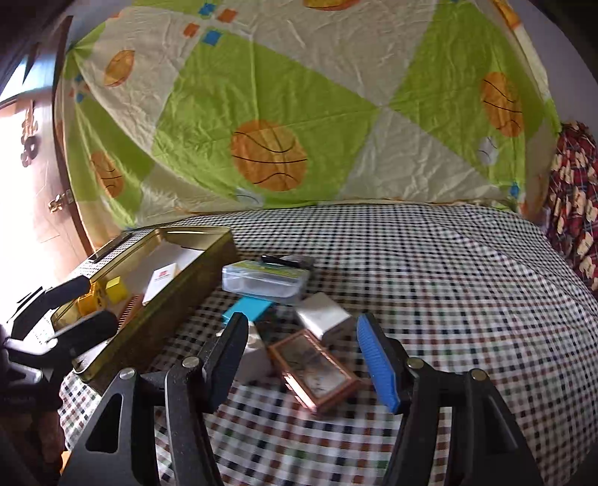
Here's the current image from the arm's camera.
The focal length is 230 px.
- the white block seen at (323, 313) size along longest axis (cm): 5.1
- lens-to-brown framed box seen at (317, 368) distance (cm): 15.4
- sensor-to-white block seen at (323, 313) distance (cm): 19.8
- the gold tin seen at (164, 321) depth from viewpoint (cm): 20.2
